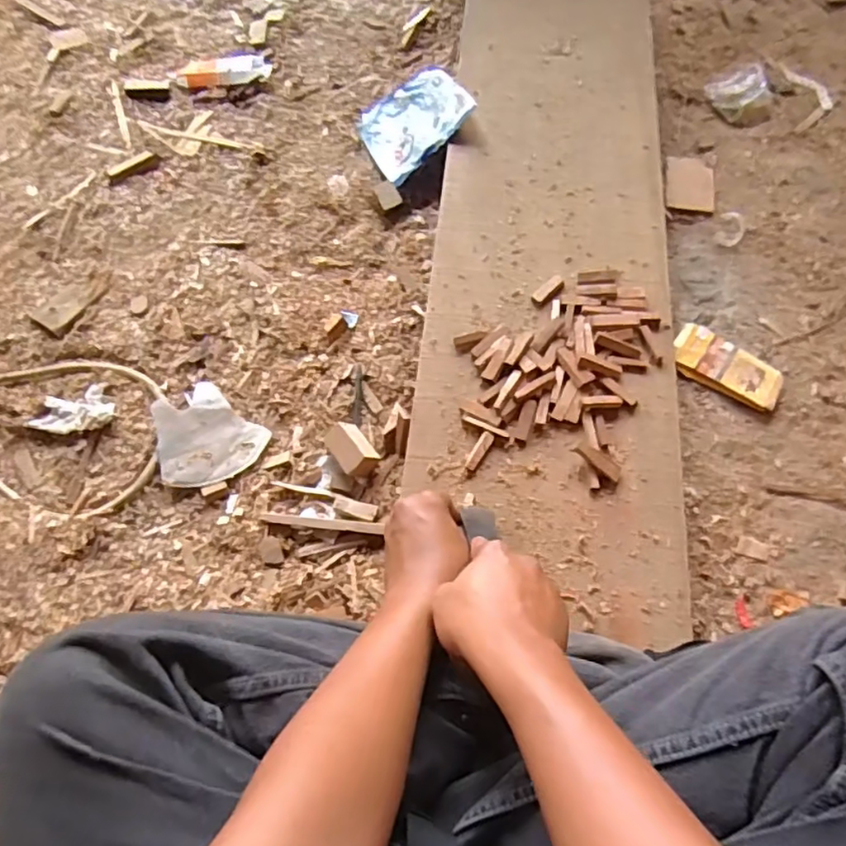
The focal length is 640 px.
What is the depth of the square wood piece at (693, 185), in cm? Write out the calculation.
Endpoints: (690, 157), (690, 213)
Real span ≈ 7.5 cm
Apparent span = 213 - 157 = 56 px
Distance = focal length · real span / apparent span = 640 · 7.5 / 56 = 85.7 cm
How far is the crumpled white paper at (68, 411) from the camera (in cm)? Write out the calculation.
Endpoints: (22, 425), (113, 402)
Real span ≈ 10.7 cm
Apparent span = √((113 - 22)² + (425 - 402)²) = 94 px
Distance = focal length · real span / apparent span = 640 · 10.7 / 94 = 72.9 cm
